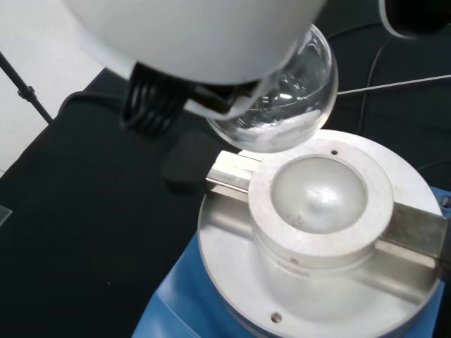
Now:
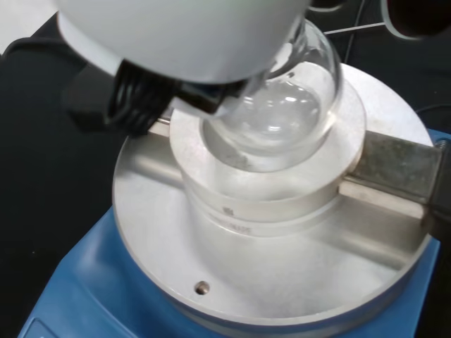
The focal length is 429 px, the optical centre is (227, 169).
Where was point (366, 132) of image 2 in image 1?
[394, 203]
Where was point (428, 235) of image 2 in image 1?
[438, 279]
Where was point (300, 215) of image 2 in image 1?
[347, 264]
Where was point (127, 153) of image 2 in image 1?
[206, 210]
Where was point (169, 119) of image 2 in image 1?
[244, 189]
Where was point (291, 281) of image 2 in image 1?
[341, 312]
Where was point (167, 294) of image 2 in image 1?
[249, 321]
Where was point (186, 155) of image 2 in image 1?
[262, 219]
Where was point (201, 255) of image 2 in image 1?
[272, 293]
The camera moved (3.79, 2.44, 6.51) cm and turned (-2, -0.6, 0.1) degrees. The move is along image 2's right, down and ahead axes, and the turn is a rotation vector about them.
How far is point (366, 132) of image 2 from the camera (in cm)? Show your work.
In image 1: (394, 203)
Lens distortion: small
Corrected for the turn = (394, 203) rotated by (2, 0.6, -0.1) degrees = (399, 188)
Disparity in y = 188 - 132 = 56 px
Pixels from centre = 188 - 169 = 19 px
Depth = (focal length * move down - pixels from centre * move ahead) / disparity = (429 * 2.44 - 19 * 6.51) / 56 = (1046.76 - 123.69) / 56 = 923.07 / 56 = 16.5 cm
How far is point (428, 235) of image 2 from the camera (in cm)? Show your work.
In image 1: (438, 279)
Lens distortion: small
Corrected for the turn = (438, 279) rotated by (2, 0.6, -0.1) degrees = (442, 263)
Disparity in y = 263 - 235 = 28 px
Pixels from centre = 263 - 169 = 94 px
Depth = (focal length * move down - pixels from centre * move ahead) / disparity = (429 * 2.44 - 94 * 6.51) / 28 = (1046.76 - 611.94) / 28 = 434.82 / 28 = 15.5 cm
